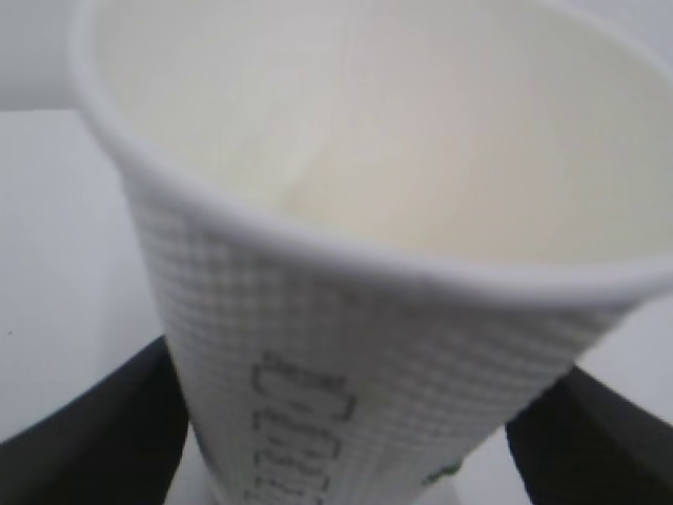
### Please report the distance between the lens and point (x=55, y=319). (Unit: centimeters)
16.8

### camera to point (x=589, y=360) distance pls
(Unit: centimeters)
17.7

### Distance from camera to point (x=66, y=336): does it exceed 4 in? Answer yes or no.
yes

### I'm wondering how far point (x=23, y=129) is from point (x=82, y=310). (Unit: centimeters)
12.1

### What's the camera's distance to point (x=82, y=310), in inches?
6.8

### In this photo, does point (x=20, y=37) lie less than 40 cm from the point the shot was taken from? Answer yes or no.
yes

